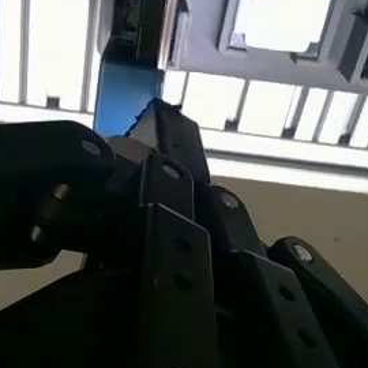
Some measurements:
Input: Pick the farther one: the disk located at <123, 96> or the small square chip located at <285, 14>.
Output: The small square chip
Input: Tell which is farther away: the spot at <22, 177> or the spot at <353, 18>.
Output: The spot at <353, 18>
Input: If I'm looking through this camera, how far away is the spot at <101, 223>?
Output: About 11.1cm
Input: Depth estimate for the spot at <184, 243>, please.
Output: About 9.7cm
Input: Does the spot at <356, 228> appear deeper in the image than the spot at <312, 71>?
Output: Yes
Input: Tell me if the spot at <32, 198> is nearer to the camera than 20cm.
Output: Yes
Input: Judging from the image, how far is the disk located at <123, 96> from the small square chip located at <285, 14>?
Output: About 16.3cm
